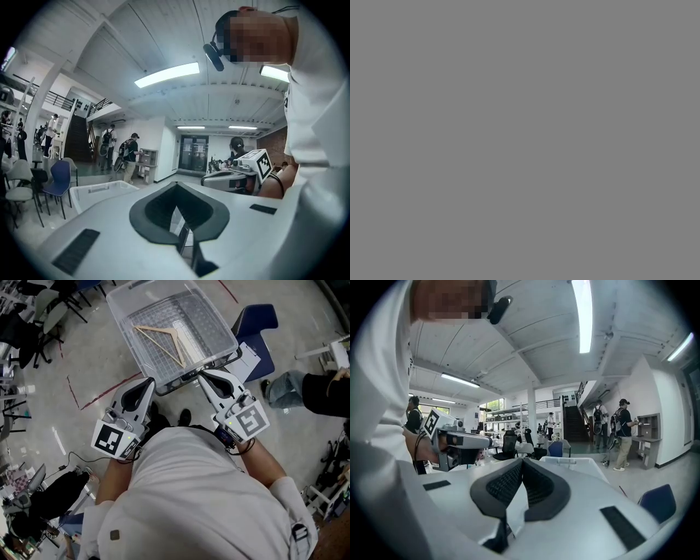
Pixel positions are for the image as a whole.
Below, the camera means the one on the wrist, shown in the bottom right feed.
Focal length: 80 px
Query: Compare the depth of the spot at pixel (473,394) and the container at (583,462); which is closer to the camera?
Result: The container at (583,462)
Query: Could you estimate how far the spot at pixel (531,381) is from the camera?
Result: 2.94 meters
Query: From this vantage point, how far off is the spot at pixel (526,447)?
Result: 2.11 meters
